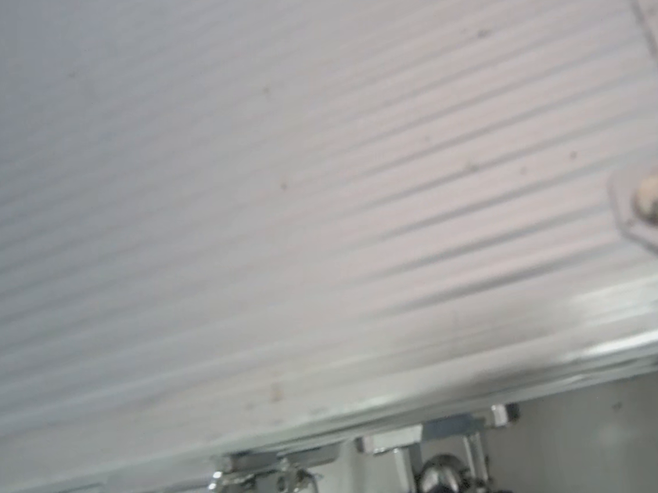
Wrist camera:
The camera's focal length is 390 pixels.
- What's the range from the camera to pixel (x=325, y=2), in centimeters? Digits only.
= 7.8
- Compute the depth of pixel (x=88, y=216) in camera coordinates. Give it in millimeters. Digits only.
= 86
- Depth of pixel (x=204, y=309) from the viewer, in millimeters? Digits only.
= 68
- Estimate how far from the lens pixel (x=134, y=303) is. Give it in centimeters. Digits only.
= 7.5
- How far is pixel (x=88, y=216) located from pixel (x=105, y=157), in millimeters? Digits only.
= 12
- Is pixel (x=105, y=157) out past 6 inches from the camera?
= no
